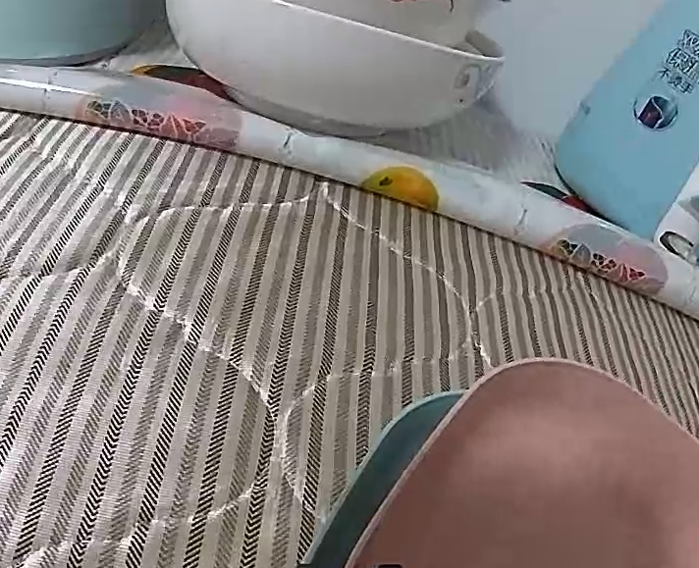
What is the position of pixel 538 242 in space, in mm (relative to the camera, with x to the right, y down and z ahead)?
(99, -25, 309)

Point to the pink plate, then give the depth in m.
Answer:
(569, 563), 0.145 m

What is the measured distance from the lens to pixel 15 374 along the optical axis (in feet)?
0.56

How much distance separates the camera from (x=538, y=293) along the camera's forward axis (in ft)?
0.97

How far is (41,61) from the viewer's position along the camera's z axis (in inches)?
11.94

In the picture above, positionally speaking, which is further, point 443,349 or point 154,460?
point 443,349

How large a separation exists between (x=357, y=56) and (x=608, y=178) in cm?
19.5

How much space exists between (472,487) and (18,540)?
12.3cm

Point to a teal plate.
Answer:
(403, 435)

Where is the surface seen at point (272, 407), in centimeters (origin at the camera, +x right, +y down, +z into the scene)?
(-2.5, 4.0, 19.5)

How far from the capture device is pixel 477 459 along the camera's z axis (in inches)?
5.78

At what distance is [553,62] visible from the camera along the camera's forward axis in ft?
1.47

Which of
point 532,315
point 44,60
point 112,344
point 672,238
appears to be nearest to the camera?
point 112,344

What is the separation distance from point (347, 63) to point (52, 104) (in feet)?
0.47

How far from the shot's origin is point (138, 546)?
0.14 meters

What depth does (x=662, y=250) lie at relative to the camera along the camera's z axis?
0.33m

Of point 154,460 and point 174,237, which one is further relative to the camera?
point 174,237

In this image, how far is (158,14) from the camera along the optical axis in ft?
1.29

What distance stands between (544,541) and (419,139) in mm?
281
